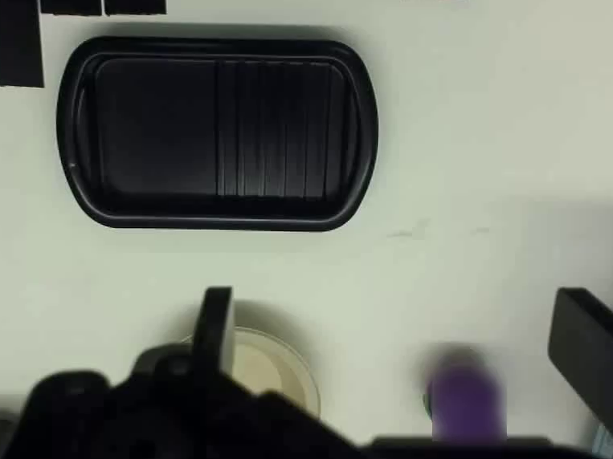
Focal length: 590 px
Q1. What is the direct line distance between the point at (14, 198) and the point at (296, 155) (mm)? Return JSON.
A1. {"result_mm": 255}

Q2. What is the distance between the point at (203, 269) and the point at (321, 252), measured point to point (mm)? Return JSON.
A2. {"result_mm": 109}

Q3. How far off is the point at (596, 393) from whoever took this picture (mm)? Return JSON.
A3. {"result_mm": 141}

